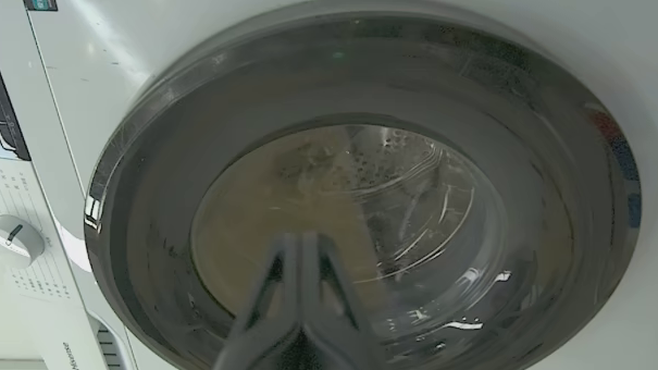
The distance from the camera to point (657,274) is 56.0 cm.
Point (367,247) appears at a camera distance of 57.2 cm.
Point (587,133) appears at a camera distance of 40.6 cm.
In the real scene, point (237,105) and point (657,274) are separated by 46.0 cm, point to point.
In this image, the depth of point (237,105) is roughly 38.7 cm.
Point (2,20) lies at roughly 38.7 cm from the camera.
The depth of point (565,329) is 54.8 cm.
The scene depth at point (264,133) is 42.1 cm.
